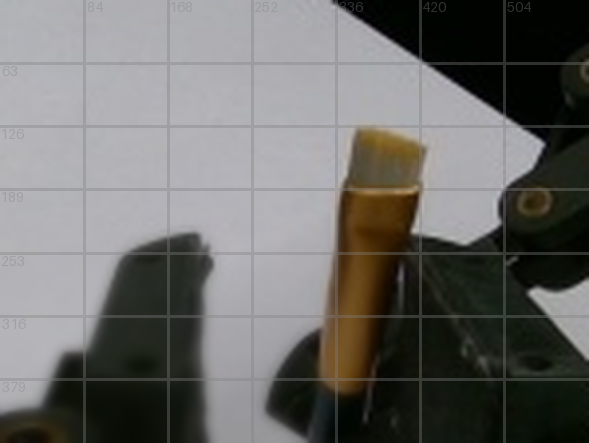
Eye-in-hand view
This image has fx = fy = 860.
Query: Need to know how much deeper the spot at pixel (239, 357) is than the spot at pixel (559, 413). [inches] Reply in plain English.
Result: Estimated 8.4 inches.
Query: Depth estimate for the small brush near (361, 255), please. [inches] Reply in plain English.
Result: I'd estimate 3.5 inches.
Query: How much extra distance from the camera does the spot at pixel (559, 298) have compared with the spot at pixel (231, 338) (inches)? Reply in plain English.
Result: by 3.3 inches
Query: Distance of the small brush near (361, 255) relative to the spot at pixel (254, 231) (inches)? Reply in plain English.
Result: Estimated: 10.1 inches.
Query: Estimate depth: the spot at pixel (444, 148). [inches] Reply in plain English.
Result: I'd say 17.9 inches.
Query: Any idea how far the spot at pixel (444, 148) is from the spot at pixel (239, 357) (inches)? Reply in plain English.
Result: Looks like 8.2 inches.
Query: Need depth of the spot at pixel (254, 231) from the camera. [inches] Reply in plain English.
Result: It's 13.6 inches away.
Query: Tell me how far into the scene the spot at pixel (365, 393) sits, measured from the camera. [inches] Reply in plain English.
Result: 4.5 inches from the camera.
